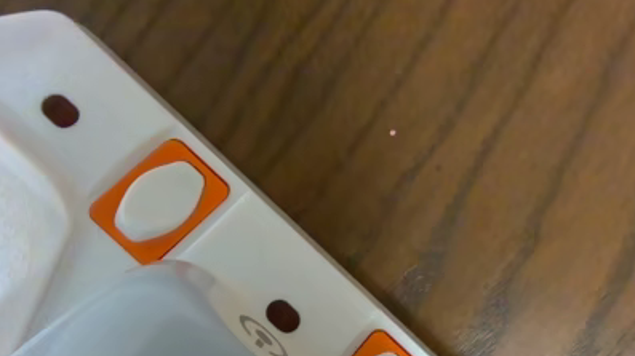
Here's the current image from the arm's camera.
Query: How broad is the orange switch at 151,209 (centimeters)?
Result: Approximately 2.2 centimeters
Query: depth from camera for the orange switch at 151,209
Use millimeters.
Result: Approximately 96 millimeters
